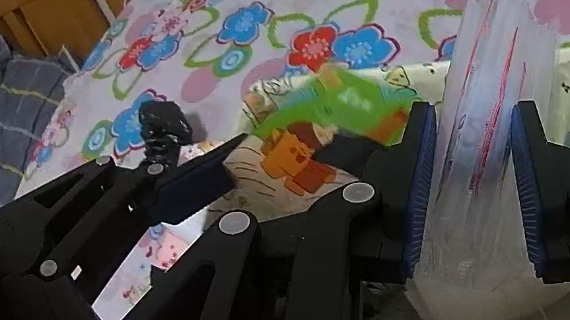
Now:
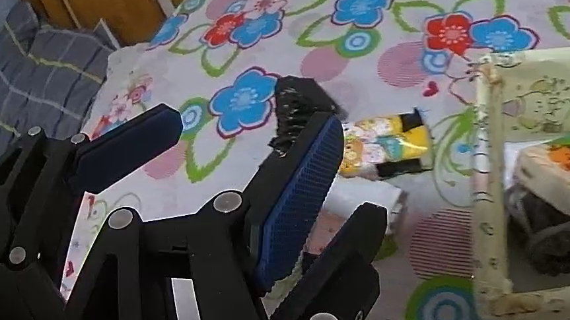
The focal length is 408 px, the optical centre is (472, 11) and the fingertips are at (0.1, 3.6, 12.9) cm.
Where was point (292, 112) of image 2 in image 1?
[149, 135]
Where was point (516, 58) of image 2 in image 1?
[287, 85]
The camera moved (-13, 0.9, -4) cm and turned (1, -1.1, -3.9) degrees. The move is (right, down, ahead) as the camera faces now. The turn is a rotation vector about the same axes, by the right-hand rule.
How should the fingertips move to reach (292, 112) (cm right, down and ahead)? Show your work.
Same point in image 1: (149, 135)
Lens distortion: too large to triangulate
Depth: about 29.6 cm
Right of the camera: about -14.4 cm
Down from the camera: about 8.1 cm
Offset = (right, down, depth) - fingertips = (-14.4, 8.1, 29.6) - (0.1, 3.6, 12.9) = (-14.5, 4.5, 16.7) cm
Would the fingertips close on that exact spot? no
